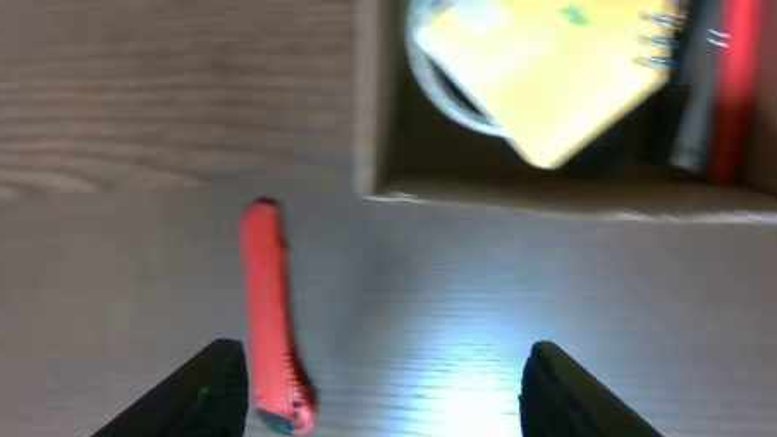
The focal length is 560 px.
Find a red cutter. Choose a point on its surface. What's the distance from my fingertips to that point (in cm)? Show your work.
Where the fingertips would meet: at (375, 371), depth: about 9.5 cm
Red cutter: at (282, 389), depth: about 35.2 cm
Forward = object depth - fingertip depth = 35.2 - 9.5 = 25.7 cm
Right of the fingertips: about -6.1 cm
Down from the fingertips: about 10.3 cm
Total distance = sqrt(forward^2 + right^2 + down^2) = sqrt(25.7^2 + (-6.1)^2 + 10.3^2) = 28.4 cm
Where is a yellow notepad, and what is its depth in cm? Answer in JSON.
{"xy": [535, 35], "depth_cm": 21.2}
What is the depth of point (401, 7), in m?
0.30
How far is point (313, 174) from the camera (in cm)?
34.4
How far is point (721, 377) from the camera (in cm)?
31.9
